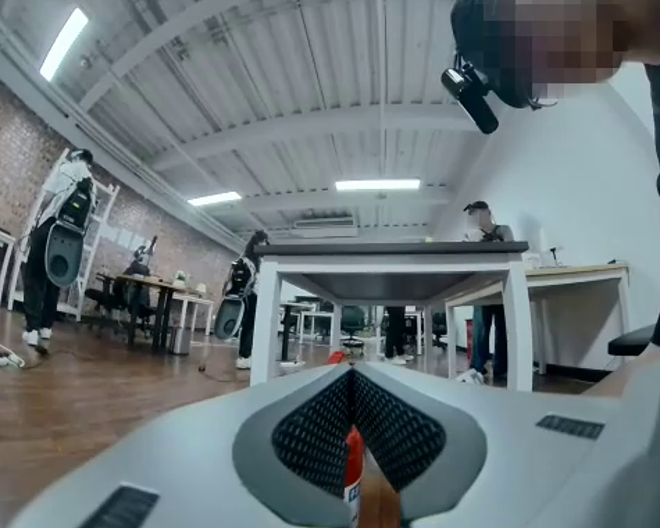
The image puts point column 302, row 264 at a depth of 2.0ft.
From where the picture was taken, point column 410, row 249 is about 1.7ft away.
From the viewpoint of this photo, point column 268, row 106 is 7.3ft away.
